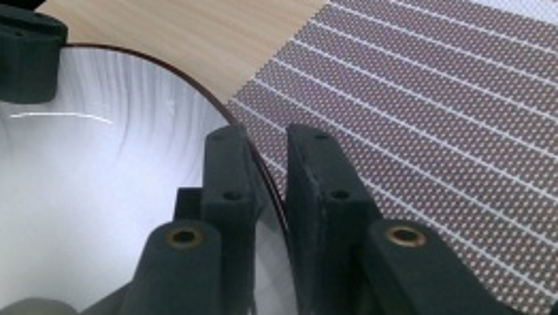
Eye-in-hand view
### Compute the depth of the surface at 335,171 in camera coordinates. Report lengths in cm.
8.7 centimetres

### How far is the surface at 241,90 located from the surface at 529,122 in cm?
10.3 centimetres

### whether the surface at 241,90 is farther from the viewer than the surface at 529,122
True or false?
True

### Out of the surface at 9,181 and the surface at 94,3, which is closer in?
The surface at 9,181

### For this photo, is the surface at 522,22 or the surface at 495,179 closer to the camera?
The surface at 495,179

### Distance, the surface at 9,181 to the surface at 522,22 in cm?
20.2 centimetres

